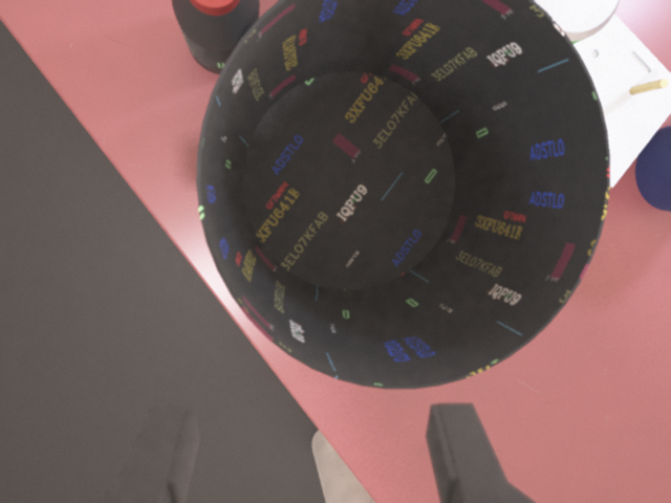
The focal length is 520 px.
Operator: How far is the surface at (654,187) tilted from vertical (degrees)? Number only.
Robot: 2
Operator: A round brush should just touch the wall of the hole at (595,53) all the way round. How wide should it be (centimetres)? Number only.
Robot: 0.7
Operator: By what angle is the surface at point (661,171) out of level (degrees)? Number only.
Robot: 88
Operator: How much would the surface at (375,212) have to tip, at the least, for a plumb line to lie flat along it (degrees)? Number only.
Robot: 90
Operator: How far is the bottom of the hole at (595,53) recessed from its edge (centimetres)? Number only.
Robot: 0.3
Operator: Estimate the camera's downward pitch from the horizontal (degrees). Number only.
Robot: 78
